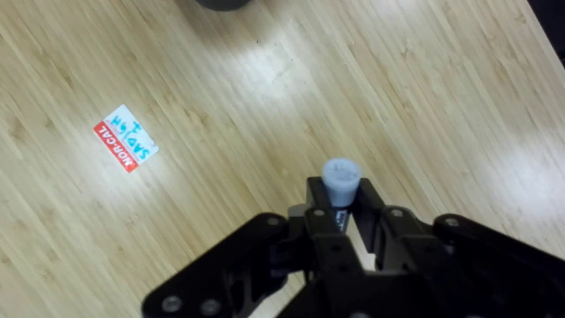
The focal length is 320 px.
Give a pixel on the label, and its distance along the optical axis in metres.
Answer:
(126, 138), 0.290 metres

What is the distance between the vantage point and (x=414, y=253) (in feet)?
0.316

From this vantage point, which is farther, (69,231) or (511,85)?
(69,231)

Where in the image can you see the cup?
[222, 3]

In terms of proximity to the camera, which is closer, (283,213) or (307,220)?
(307,220)

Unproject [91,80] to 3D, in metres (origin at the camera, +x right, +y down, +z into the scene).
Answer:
(-0.168, -0.071, 0.286)

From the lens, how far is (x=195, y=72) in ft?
0.927

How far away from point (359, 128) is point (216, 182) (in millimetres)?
136

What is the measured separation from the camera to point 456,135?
282 mm

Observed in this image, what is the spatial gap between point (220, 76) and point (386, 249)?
8.34 inches

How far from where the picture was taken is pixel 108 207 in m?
0.298

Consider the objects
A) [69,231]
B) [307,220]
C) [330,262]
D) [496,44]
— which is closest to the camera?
[330,262]

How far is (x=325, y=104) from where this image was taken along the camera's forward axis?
282mm

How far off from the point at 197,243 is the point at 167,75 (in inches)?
6.03

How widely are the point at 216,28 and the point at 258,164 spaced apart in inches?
4.84

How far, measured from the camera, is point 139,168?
0.962 ft

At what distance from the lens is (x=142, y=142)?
0.290 m

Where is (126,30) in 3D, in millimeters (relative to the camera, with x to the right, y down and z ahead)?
(-135, -112, 280)

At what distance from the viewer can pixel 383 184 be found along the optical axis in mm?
288

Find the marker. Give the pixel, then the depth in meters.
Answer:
(340, 180), 0.157 meters
